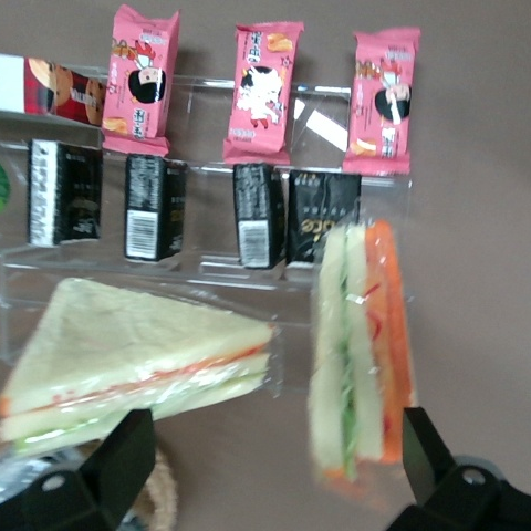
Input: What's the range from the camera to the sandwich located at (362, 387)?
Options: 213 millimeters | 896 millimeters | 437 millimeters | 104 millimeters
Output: 213 millimeters
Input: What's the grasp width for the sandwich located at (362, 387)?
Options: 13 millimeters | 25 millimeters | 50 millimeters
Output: 50 millimeters
